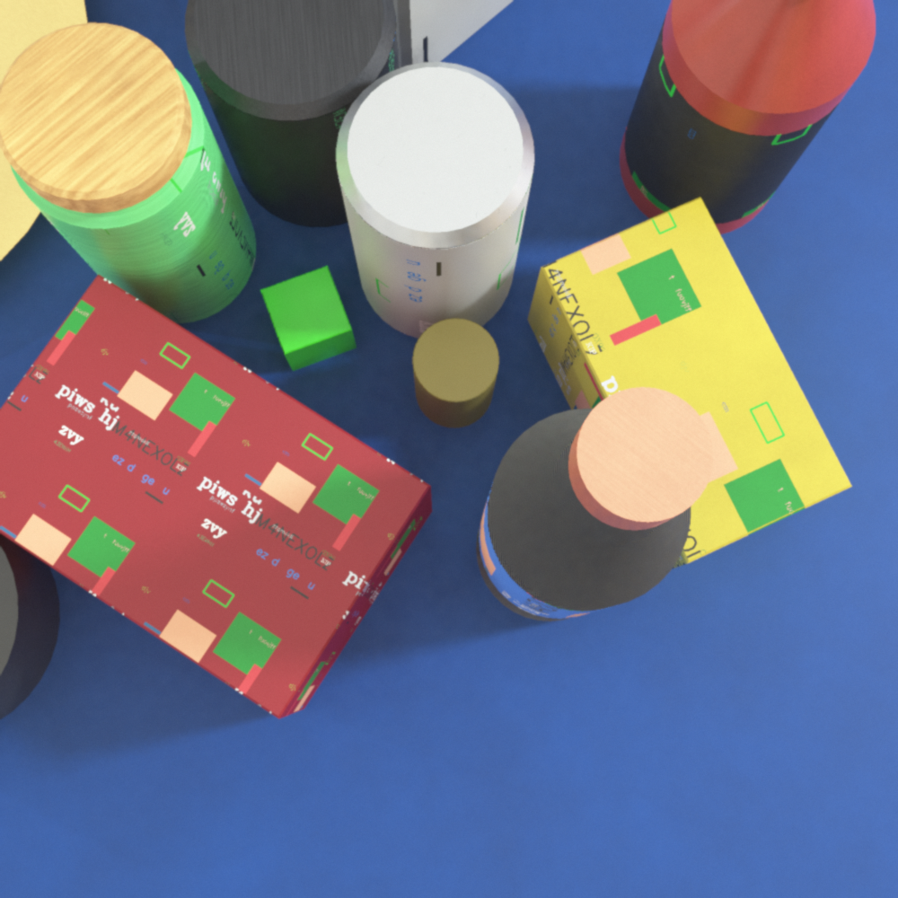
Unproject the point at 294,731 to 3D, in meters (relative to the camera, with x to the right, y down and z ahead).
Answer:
(-0.062, 0.114, 0.468)

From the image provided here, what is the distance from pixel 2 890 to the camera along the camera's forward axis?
0.456m

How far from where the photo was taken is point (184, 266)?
17.01 inches

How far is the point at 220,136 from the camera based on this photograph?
0.512m

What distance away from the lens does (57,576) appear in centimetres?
47.8

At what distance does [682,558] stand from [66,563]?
217 mm

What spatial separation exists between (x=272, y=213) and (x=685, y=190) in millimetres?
174

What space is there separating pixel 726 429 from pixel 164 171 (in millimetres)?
213

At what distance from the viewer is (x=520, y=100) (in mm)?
516

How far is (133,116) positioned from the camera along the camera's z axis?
367 millimetres

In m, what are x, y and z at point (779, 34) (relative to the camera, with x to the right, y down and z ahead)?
(0.106, -0.132, 0.370)

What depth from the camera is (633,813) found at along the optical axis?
1.520 ft

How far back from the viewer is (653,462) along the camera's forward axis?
0.832 ft

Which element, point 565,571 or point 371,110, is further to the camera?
point 371,110

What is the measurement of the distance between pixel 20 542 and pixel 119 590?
1.54 inches
